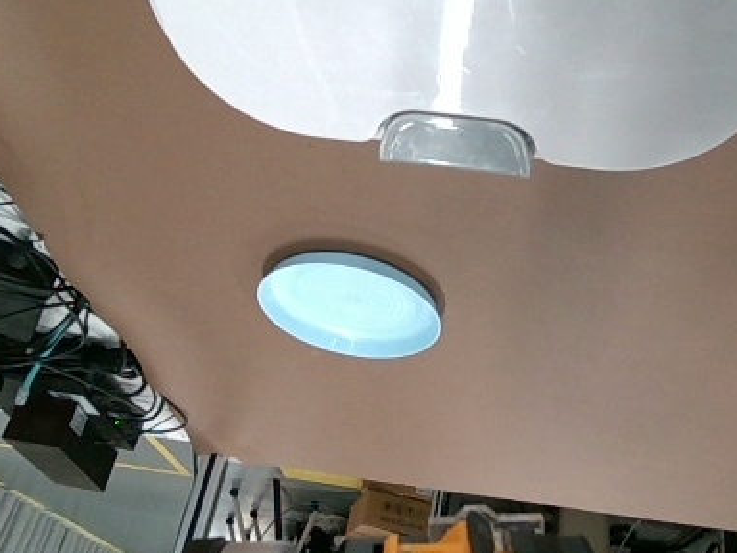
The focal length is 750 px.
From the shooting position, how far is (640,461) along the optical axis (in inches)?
38.49

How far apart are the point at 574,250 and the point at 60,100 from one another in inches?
16.43

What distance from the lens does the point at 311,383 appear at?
3.151ft

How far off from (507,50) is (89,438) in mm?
1043

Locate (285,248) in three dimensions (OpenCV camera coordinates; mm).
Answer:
(-75, -25, 698)

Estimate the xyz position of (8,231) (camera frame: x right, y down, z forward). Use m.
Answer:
(-0.369, -0.046, 0.802)

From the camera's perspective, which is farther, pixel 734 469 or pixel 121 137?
pixel 734 469

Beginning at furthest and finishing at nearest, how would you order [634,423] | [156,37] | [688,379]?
1. [634,423]
2. [688,379]
3. [156,37]

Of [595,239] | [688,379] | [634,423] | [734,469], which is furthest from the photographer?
[734,469]

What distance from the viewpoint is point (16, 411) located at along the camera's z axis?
1070mm

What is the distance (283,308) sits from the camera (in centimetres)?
77.7

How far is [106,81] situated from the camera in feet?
1.812

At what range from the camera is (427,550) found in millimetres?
138

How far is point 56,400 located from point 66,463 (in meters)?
0.106

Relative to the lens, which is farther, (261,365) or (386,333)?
(261,365)

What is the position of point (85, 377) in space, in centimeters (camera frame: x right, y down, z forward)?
(-37.5, 13.5, 102.5)

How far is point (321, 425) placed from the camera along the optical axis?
1091 millimetres

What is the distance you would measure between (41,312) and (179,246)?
26.8cm

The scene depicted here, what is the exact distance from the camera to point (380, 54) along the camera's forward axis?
0.911ft

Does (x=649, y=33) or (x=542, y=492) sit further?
(x=542, y=492)

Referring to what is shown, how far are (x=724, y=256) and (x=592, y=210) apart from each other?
120mm

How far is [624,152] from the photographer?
11.45 inches

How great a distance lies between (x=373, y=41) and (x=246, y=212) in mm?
400
